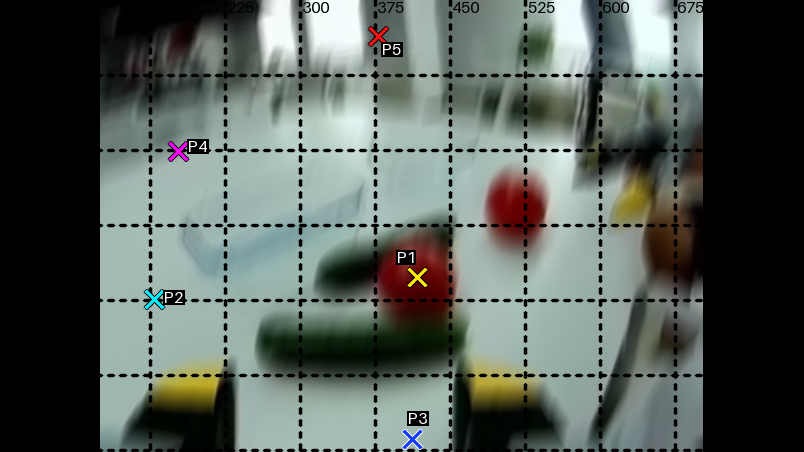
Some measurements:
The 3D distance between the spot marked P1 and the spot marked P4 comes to 0.96 metres.
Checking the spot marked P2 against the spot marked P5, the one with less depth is the spot marked P2.
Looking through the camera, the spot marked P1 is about 0.26 metres away.
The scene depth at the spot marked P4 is 0.86 metres.
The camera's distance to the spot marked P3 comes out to 0.19 metres.
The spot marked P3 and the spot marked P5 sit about 4.45 metres from each other.
